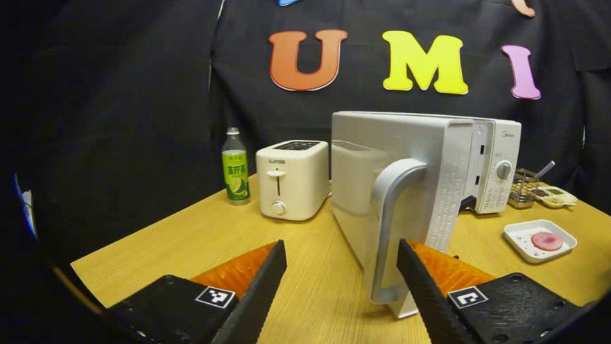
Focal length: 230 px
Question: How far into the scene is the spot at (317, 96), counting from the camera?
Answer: 0.770 metres

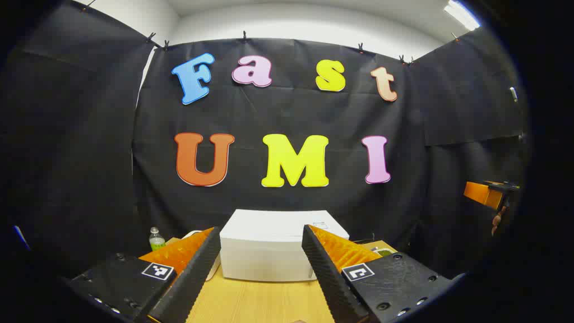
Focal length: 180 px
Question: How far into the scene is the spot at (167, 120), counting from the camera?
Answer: 0.767 metres

